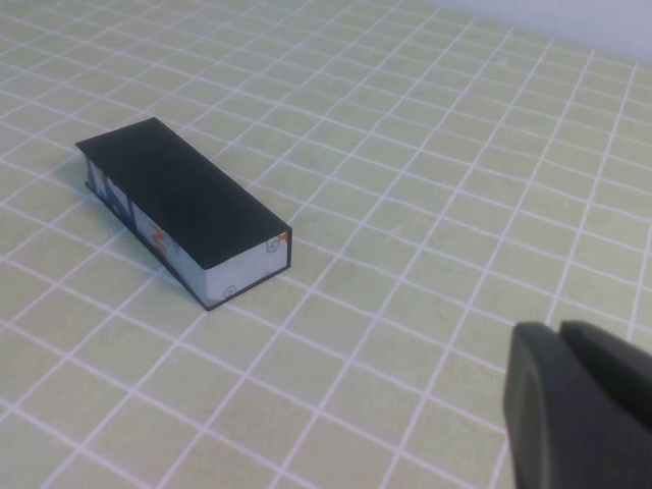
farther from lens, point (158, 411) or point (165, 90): point (165, 90)
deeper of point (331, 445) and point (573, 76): point (573, 76)
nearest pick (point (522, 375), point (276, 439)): point (522, 375)
